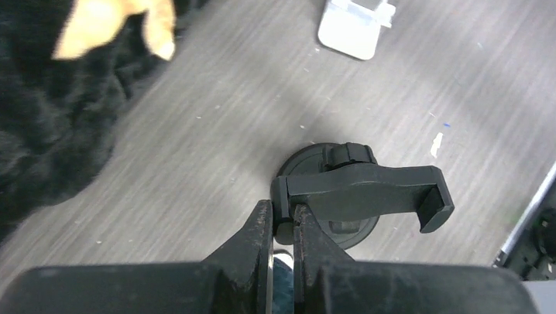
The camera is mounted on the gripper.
Query: Determine whether the spot at pixel column 310, row 58 is positioned farther from the camera than the spot at pixel column 63, row 247.
1) Yes
2) No
Result: 1
Query: So how far away from us is the spot at pixel column 67, row 149 in this picture?
1) 26.6 cm
2) 101.8 cm
3) 199.0 cm
4) 52.0 cm
Result: 1
Query: camera distance: the spot at pixel column 8, row 244 less than the spot at pixel column 108, row 74?
1) Yes
2) No
Result: 2
Query: the depth at the spot at pixel column 223, row 35?
1) 35.3 cm
2) 68.4 cm
Result: 1
Query: Need depth of the spot at pixel column 370, row 118 from the camera.
1) 118.1 cm
2) 38.0 cm
3) 21.6 cm
4) 67.0 cm
Result: 2
Query: Tell me the distance between the spot at pixel column 67, row 149 and the spot at pixel column 370, row 118.
1) 29.6 cm
2) 99.8 cm
3) 54.4 cm
4) 183.0 cm
Result: 1
Query: Estimate the distance that separates the spot at pixel column 108, row 74 and the spot at pixel column 223, row 35.
1) 42.7 cm
2) 75.5 cm
3) 13.7 cm
4) 24.2 cm
Result: 3
